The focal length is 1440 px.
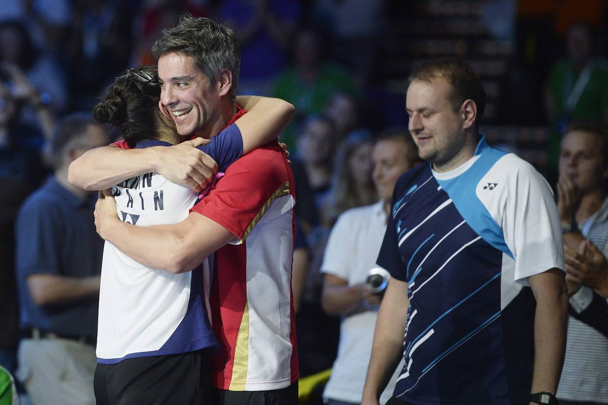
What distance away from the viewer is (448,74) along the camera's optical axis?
5.47 meters

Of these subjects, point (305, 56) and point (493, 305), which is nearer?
point (493, 305)

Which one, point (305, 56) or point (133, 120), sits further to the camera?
point (305, 56)

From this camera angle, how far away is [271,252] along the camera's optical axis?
4824 millimetres

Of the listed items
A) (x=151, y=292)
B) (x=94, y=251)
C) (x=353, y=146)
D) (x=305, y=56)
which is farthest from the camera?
(x=305, y=56)

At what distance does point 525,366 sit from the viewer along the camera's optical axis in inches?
199

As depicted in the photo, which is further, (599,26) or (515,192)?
(599,26)

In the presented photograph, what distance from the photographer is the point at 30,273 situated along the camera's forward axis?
8492 mm

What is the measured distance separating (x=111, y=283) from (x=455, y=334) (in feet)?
4.09

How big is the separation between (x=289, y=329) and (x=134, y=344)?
2.07ft

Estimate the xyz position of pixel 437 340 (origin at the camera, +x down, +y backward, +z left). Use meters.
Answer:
(0.50, -5.16, -0.48)

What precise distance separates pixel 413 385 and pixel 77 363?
3.76 meters

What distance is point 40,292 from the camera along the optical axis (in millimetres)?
8422

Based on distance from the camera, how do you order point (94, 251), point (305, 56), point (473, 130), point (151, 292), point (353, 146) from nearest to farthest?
point (151, 292)
point (473, 130)
point (94, 251)
point (353, 146)
point (305, 56)

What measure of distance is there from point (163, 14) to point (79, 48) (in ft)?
3.31

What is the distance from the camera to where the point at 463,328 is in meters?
5.06

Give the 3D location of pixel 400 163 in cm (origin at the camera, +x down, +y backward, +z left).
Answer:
(-22, -806, -54)

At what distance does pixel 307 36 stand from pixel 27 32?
2926mm

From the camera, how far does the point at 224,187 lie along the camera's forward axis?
4.56 m

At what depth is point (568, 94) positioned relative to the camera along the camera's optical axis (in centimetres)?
1406

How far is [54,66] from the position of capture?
1534 cm

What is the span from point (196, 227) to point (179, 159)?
23 cm

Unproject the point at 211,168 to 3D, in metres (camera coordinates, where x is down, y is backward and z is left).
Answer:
(-0.11, -4.55, 0.29)
